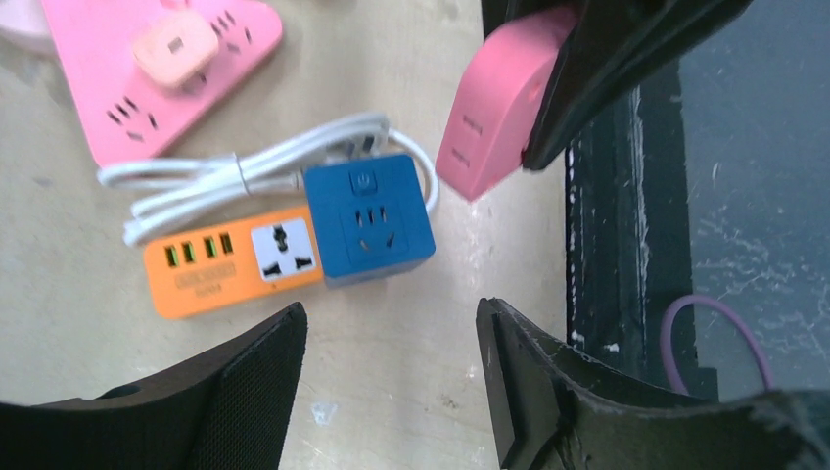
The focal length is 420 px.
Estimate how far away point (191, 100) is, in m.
0.266
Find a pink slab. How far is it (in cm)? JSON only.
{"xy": [136, 117], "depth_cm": 25.3}
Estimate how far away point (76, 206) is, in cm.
26.9
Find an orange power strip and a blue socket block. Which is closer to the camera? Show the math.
Orange power strip: at (234, 261), depth ≈ 25.5 cm
Blue socket block: at (376, 242), depth ≈ 21.5 cm
Depths: 21.5 < 25.5
Closer: blue socket block
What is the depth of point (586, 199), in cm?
34.7
